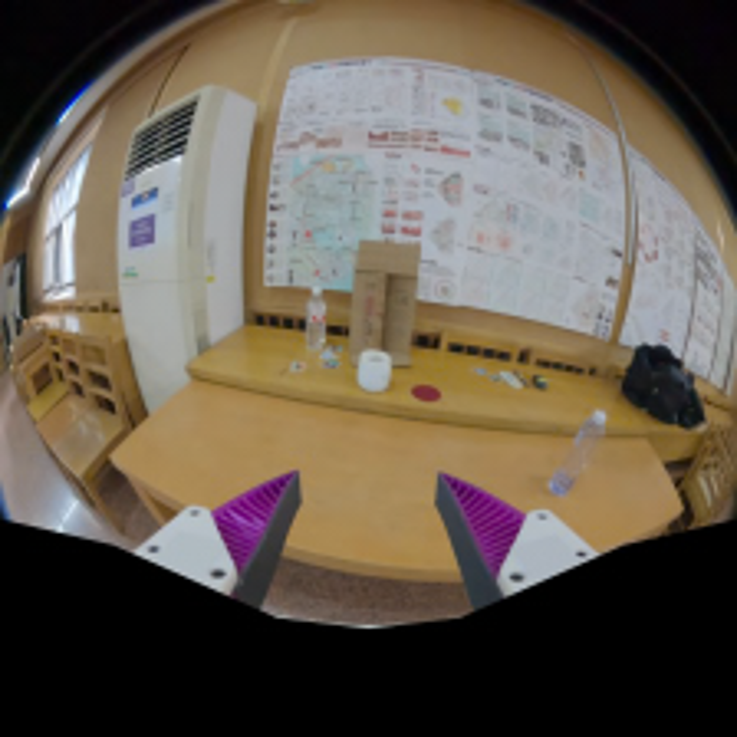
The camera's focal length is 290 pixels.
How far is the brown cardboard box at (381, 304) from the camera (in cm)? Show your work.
True span ≈ 22.2 cm
Endpoints: (352, 301), (414, 308)
Span in pixels = √((414 - 352)² + (308 - 301)²) = 62 px
Depth = focal length × true span / span in pixels = 290 × 22.2 / 62 = 103.8 cm
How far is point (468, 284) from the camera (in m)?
1.075
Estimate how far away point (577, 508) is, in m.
0.494
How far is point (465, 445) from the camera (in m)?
0.716
